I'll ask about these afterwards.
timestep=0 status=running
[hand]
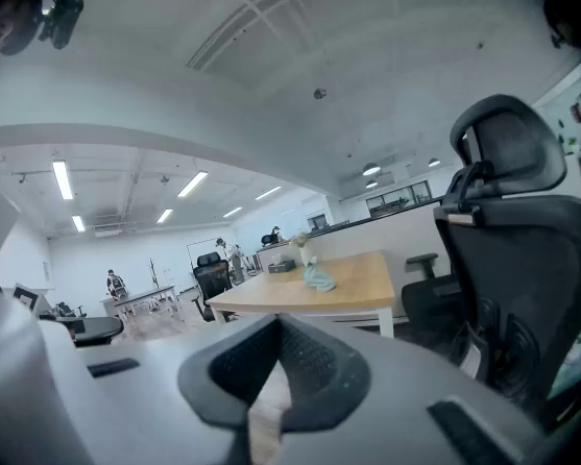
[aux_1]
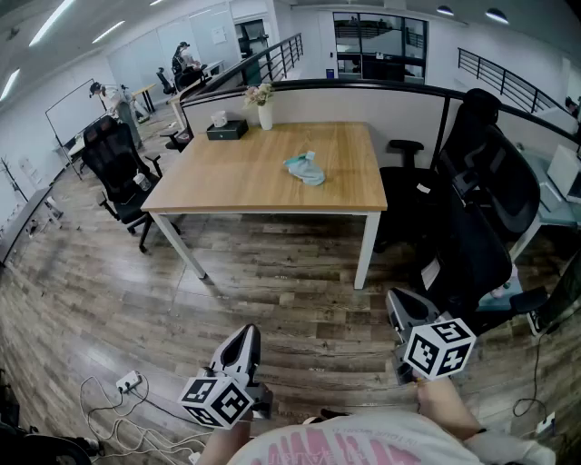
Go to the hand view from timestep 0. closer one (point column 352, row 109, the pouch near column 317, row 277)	the pouch near column 317, row 277
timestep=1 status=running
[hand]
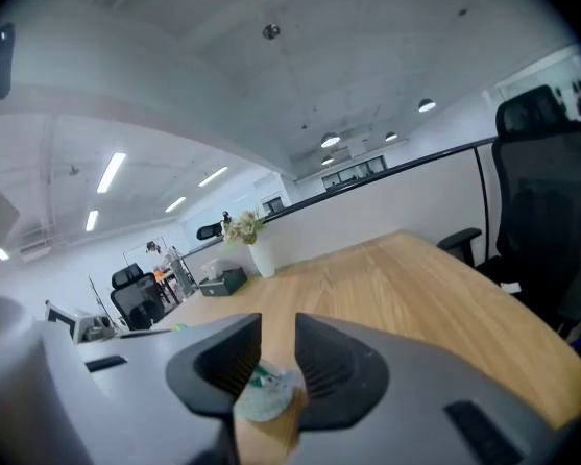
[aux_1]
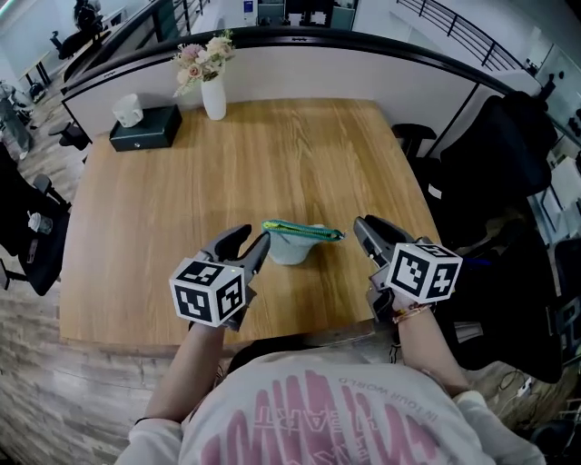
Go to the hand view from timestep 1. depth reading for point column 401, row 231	60 centimeters
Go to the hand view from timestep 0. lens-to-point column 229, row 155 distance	165 centimeters
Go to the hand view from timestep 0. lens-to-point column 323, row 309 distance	60 centimeters
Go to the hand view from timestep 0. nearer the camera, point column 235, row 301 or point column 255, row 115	point column 235, row 301
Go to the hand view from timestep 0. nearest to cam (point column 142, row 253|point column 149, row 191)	point column 149, row 191
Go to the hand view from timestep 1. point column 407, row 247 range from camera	46 centimeters
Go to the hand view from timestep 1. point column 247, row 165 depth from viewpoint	473 centimeters
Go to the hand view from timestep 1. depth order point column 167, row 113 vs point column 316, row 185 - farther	point column 316, row 185
